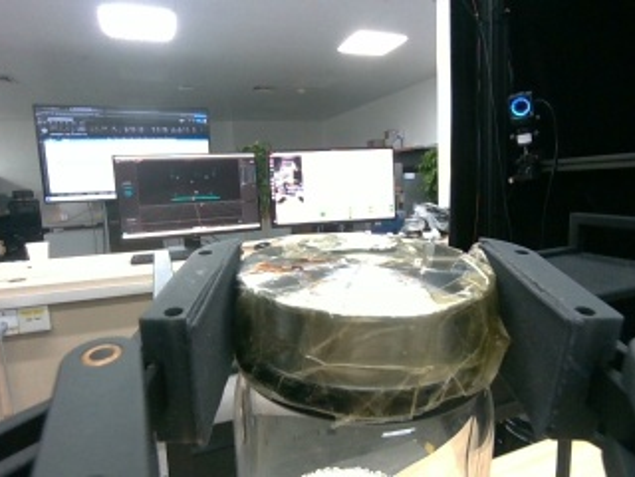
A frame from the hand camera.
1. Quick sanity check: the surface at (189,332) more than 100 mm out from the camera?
Nope
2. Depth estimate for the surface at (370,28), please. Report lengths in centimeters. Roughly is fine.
378 cm
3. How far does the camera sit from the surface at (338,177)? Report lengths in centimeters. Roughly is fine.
186 cm
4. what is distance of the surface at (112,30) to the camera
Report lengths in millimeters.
3460 mm
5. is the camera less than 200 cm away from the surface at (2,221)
Nope
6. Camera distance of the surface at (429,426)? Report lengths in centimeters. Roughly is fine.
7 cm
